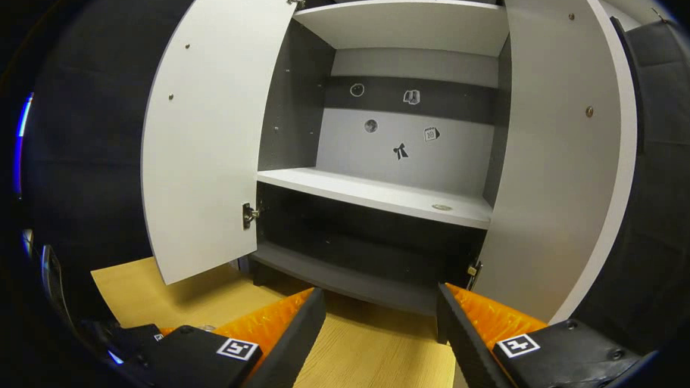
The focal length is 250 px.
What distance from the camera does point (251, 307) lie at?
1.717 feet

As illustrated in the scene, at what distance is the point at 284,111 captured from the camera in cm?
53.1

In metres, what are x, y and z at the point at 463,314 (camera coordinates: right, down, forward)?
(0.058, 0.072, 0.100)

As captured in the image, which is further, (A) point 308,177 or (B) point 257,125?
(A) point 308,177

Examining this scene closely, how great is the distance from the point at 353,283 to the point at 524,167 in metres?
0.428

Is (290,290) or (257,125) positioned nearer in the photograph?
(257,125)

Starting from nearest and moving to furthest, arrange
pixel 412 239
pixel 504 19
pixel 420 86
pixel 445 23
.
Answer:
pixel 504 19 < pixel 445 23 < pixel 420 86 < pixel 412 239

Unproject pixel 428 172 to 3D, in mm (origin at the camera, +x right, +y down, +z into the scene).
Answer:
(212, -63, 589)

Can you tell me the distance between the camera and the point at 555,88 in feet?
0.456

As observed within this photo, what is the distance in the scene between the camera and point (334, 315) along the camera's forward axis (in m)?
0.525

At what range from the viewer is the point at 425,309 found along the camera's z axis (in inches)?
16.89

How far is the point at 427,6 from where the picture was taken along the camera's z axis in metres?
0.317

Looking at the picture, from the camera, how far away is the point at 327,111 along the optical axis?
0.672 m

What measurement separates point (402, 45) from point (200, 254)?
0.753m

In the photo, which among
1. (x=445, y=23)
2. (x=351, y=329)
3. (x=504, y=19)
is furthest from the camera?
(x=351, y=329)

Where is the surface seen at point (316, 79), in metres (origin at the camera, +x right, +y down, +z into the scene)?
(-0.086, -0.357, 0.598)

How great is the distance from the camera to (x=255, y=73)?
0.410 m

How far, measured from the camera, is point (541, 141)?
0.182 meters

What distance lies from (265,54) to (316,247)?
21.57 inches

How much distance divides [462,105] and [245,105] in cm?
50.4

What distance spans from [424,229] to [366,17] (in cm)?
64.0

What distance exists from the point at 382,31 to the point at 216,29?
397 millimetres

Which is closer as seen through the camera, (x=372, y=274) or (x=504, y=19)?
(x=504, y=19)
